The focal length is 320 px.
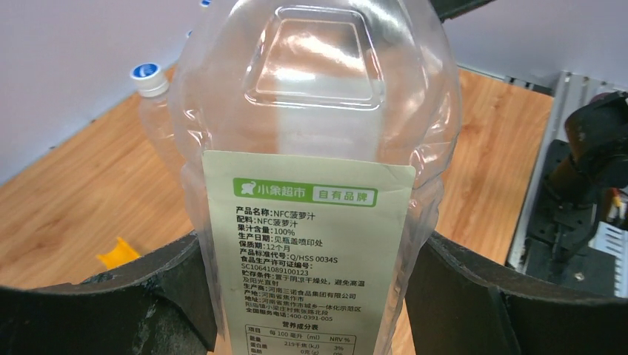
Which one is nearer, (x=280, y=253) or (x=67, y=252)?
(x=280, y=253)

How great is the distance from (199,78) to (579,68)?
0.785 meters

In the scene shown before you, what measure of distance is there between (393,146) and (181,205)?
1.505 feet

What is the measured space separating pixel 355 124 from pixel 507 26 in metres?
0.729

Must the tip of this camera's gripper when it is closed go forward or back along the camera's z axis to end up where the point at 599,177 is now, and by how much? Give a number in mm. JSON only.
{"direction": "forward", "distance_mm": 224}

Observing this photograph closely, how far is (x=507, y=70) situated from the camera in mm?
686

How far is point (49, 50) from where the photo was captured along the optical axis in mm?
509

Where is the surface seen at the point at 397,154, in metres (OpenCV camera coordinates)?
(0.018, -0.006, 0.074)

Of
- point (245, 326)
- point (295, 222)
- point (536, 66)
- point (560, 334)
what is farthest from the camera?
point (536, 66)

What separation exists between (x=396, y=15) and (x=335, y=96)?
0.91 inches

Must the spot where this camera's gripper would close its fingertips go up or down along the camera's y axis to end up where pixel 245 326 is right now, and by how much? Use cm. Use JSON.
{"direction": "down", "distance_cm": 3.0}

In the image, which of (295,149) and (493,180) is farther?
(493,180)

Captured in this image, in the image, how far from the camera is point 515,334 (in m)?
0.062

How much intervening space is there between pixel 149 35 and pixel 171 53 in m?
0.063

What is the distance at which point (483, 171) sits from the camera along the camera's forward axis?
1.618 ft

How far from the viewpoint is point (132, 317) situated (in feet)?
0.205

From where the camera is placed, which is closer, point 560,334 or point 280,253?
point 560,334

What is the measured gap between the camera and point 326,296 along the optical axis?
0.093 metres

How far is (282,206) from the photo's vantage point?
0.078m

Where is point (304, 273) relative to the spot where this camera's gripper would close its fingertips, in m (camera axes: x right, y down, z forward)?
(-0.003, 0.008, -0.061)

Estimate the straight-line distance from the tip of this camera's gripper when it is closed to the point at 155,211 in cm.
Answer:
40.0

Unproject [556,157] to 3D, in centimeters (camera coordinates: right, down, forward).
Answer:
(36.8, -3.6, 49.3)

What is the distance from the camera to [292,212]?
7.9cm

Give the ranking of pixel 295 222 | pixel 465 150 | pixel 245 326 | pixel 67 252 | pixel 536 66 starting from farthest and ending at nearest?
pixel 536 66, pixel 465 150, pixel 67 252, pixel 245 326, pixel 295 222

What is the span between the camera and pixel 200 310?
101mm

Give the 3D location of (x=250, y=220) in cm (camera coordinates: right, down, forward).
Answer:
(-1.7, 1.0, 8.1)

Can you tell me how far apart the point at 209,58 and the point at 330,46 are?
0.090 ft
